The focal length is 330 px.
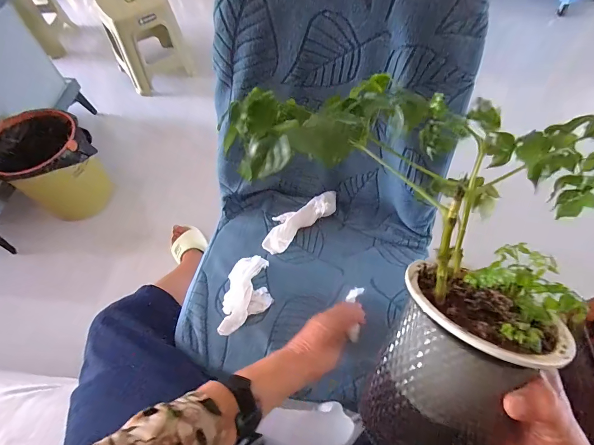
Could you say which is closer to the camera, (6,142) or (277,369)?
(277,369)

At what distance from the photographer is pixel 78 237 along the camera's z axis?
143.7 centimetres

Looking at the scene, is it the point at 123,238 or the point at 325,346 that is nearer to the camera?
the point at 325,346

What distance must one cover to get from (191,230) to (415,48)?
0.838 metres

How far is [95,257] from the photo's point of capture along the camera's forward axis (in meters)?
1.595

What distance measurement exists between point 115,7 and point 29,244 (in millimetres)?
937

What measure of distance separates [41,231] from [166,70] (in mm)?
862

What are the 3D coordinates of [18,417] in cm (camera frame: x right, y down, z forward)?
(-42.1, 29.4, 49.8)

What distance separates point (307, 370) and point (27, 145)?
1018 millimetres

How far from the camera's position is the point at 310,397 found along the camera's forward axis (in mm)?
484

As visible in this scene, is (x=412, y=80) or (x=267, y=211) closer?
(x=412, y=80)

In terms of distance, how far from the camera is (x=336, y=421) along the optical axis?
1.362ft

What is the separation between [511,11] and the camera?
2.063 m

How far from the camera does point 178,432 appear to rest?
0.964 feet

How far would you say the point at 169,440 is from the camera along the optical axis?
0.285 meters

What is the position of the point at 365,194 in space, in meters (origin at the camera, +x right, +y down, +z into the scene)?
(0.128, -0.052, 0.615)

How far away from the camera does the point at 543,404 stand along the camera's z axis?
0.199 m

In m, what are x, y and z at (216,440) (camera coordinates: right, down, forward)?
(-0.076, 0.205, 0.311)

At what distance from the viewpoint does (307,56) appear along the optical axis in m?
0.436

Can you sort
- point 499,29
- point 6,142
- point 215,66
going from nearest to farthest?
point 215,66 → point 6,142 → point 499,29

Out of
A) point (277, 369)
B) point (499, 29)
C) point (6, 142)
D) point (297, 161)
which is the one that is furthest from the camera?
point (499, 29)

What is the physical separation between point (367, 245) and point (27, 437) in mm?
616

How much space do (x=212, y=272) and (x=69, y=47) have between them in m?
1.805
